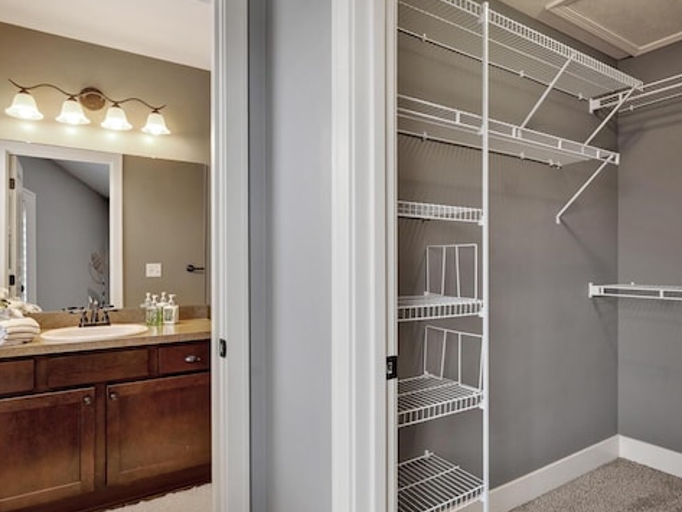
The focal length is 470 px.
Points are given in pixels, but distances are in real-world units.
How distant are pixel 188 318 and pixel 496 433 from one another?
2.11 metres

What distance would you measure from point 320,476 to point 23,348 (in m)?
1.71

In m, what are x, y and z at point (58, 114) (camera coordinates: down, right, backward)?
(-0.82, -1.65, -2.86)

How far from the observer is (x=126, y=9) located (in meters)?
2.55

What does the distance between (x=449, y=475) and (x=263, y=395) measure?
0.88 m

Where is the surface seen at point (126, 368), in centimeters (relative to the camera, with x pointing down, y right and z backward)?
(59, -111, -249)

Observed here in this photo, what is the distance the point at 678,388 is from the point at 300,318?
94.8 inches

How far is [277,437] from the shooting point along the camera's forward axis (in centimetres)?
153

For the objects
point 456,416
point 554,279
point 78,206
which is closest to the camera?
point 456,416

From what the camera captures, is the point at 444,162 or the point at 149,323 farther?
the point at 149,323

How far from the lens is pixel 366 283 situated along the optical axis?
1.18 m

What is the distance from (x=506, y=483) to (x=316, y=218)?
1754 millimetres

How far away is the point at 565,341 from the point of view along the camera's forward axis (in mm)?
2532

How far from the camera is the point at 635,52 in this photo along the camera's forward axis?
108 inches

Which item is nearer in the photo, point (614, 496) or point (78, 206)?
point (614, 496)

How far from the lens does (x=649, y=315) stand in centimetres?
270

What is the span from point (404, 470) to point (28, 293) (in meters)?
2.33

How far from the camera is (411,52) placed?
195cm

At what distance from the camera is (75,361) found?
2.36 metres

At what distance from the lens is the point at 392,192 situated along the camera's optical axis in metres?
1.23

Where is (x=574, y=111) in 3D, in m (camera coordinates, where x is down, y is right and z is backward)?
(-0.82, 1.33, -2.62)

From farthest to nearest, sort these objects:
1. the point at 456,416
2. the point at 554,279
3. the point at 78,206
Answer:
the point at 78,206, the point at 554,279, the point at 456,416

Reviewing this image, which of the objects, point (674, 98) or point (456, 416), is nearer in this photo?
point (456, 416)
